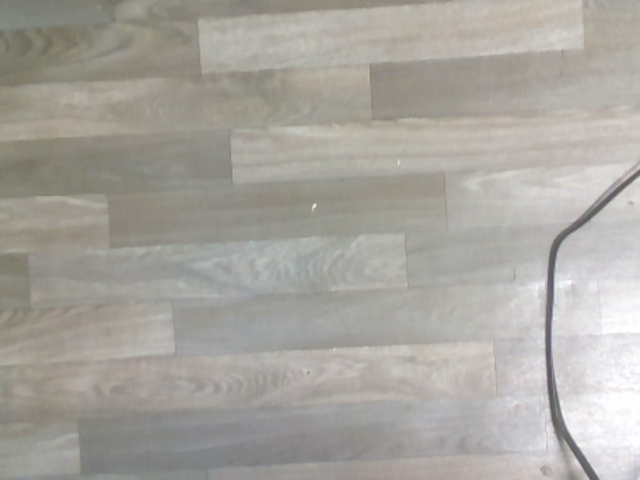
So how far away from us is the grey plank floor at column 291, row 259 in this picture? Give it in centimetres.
98.5 cm
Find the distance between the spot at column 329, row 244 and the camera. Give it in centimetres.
98.3 cm
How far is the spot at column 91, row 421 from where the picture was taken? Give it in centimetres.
99.7 cm
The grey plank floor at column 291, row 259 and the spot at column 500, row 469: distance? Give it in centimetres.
33.8 cm
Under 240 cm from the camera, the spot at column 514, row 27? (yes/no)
yes
